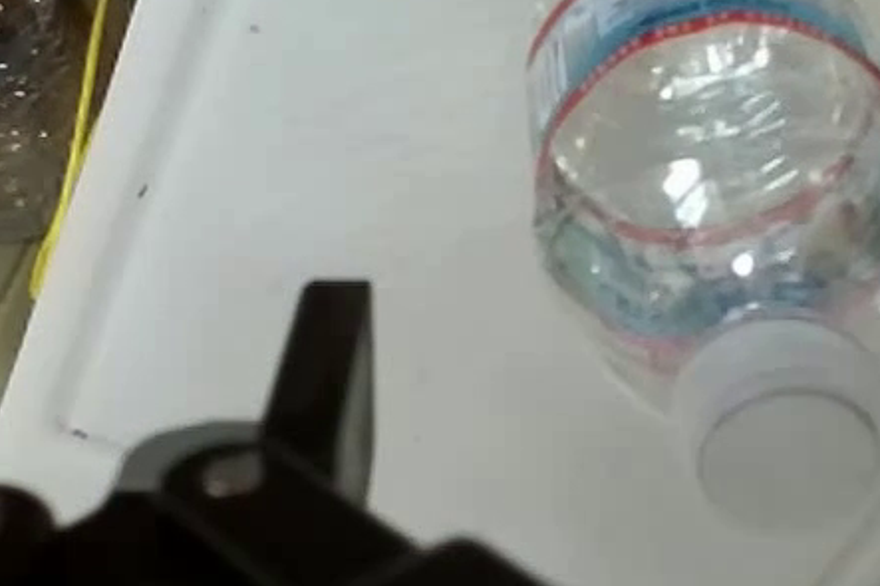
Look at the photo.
The true width of the small round lid at pixel (777, 388) is 24 millimetres.
The bottle at pixel (733, 193) is at a depth of 207 millimetres.
The camera sees the small round lid at pixel (777, 388) at a depth of 180 millimetres.
